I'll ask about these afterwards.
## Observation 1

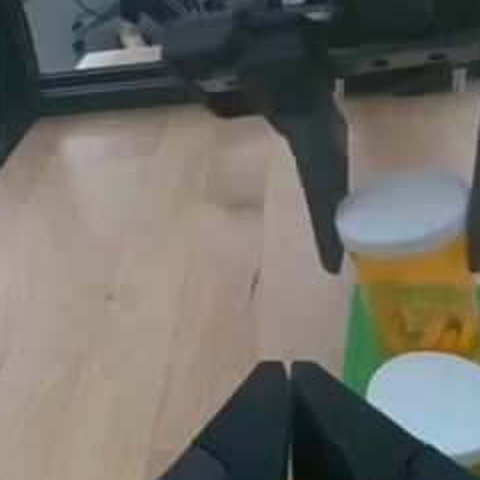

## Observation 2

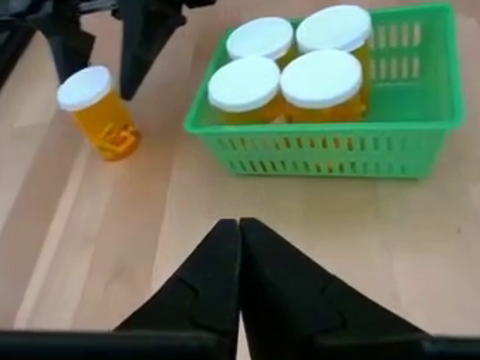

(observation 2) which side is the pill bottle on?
Left
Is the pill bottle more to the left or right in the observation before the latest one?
Right
